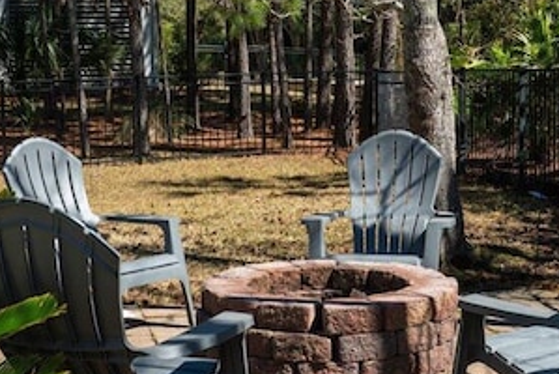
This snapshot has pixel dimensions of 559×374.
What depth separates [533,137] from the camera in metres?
13.1

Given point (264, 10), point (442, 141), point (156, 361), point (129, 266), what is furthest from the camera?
point (264, 10)

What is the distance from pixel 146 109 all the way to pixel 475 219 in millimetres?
8176

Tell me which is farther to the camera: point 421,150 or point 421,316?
point 421,150

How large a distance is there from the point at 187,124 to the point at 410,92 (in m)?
12.7

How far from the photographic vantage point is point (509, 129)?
13.8 metres

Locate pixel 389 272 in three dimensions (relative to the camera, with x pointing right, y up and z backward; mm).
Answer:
(553, -426, -5581)

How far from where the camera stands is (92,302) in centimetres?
361

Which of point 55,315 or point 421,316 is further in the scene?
point 421,316

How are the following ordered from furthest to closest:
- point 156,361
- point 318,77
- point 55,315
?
point 318,77 → point 156,361 → point 55,315

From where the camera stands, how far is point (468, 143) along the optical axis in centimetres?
1478

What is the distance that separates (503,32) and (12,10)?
12.3 meters

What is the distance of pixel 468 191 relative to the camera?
13077mm

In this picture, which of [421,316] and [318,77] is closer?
[421,316]

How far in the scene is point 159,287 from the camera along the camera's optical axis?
26.8 ft

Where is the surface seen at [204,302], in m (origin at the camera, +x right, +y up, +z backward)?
(-0.34, -0.53, -5.12)

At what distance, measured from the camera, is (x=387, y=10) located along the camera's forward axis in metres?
11.4

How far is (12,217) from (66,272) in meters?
0.27

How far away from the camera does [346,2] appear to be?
1109cm

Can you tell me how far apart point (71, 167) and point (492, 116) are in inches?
313

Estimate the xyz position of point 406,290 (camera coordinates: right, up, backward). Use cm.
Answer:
(59, -48, -519)

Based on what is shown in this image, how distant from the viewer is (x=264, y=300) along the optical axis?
4.90 meters

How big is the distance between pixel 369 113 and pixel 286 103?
1.62 m
